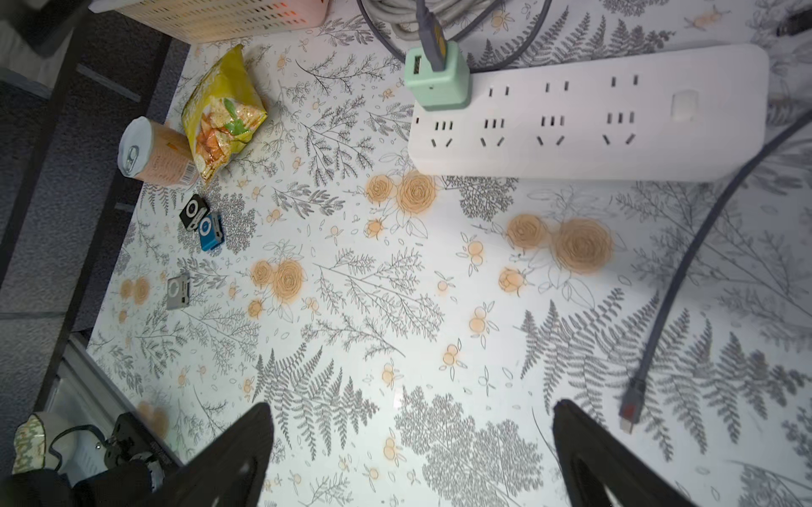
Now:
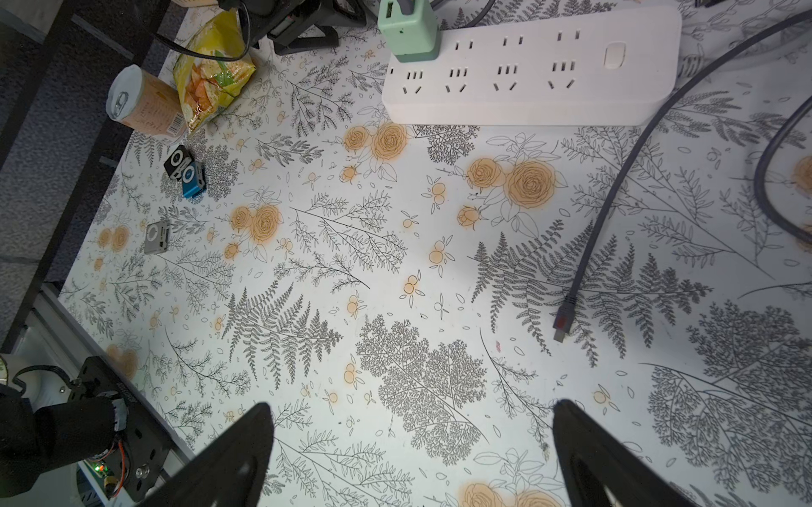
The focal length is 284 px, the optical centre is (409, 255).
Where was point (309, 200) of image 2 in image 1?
[333, 256]
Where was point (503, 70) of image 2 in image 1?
[547, 121]
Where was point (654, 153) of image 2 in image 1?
[730, 212]
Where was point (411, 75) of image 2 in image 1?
[440, 125]
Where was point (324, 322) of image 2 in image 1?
[358, 391]
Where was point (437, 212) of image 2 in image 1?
[475, 275]
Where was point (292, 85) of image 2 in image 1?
[306, 128]
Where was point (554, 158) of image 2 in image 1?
[609, 216]
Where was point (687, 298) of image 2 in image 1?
[780, 387]
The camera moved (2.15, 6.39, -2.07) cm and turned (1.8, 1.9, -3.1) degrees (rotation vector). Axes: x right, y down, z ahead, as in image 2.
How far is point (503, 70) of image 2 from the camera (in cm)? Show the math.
In image 1: (547, 121)
Lens distortion: small, but non-square pixels can throw off triangulation
Depth by eye ≈ 23.8 cm
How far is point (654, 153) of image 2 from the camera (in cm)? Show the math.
In image 1: (730, 212)
Lens distortion: small
Corrected for the turn = (730, 212) rotated by (-1.8, -1.9, 3.1) degrees = (710, 239)
Disparity in y = 239 − 153 = 86 px
Pixels from centre = 239 − 255 = -16 px
Depth = (focal length × move down − pixels from centre × move ahead) ÷ disparity = (284 × 6.39 − (-16) × (-2.07)) ÷ 86 = (1814.76 − 33.12) ÷ 86 = 1781.64 ÷ 86 = 20.7 cm
